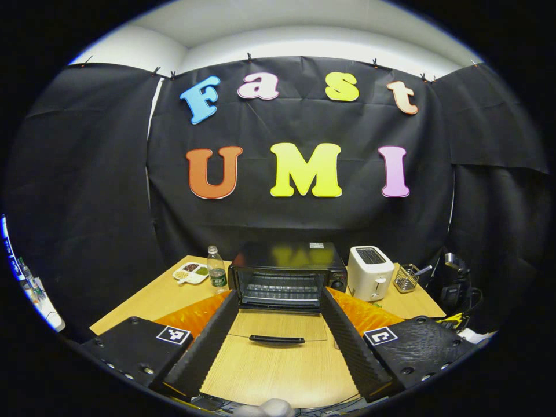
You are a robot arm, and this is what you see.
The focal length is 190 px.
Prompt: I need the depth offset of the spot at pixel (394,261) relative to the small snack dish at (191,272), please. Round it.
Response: 0.15 m farther.

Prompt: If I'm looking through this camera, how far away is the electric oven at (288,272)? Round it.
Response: That's 0.45 m.

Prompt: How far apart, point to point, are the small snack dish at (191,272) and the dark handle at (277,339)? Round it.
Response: That's roughly 0.49 m.

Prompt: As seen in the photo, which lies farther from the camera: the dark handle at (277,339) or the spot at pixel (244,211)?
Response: The spot at pixel (244,211), by depth.

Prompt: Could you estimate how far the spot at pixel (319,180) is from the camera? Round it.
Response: The depth is 0.86 m.

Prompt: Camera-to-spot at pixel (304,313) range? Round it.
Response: Around 0.48 m.

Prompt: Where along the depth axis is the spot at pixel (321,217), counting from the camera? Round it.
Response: It's roughly 0.86 m from the lens.

